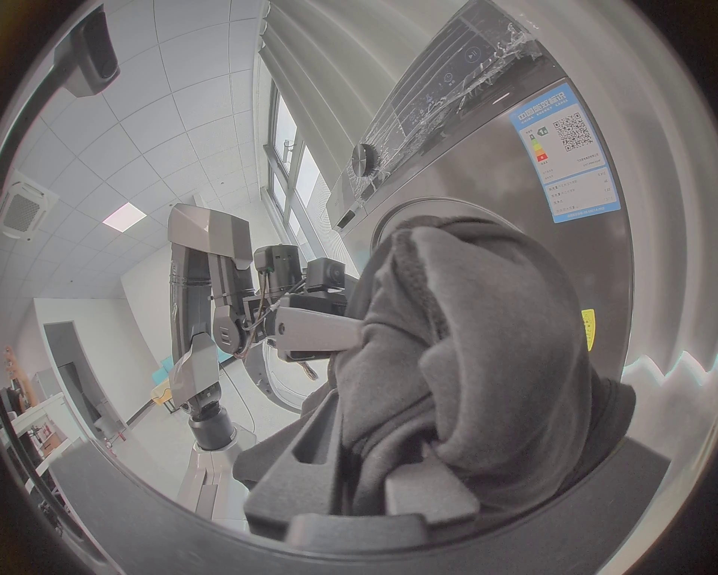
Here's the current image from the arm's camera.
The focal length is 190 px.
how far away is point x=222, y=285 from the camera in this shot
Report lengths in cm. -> about 22 cm
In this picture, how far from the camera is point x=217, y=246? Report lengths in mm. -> about 219 mm
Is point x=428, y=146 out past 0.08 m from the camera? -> yes
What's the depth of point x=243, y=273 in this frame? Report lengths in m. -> about 0.25 m
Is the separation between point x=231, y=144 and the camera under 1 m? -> no
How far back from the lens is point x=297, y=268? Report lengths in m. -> about 0.23 m
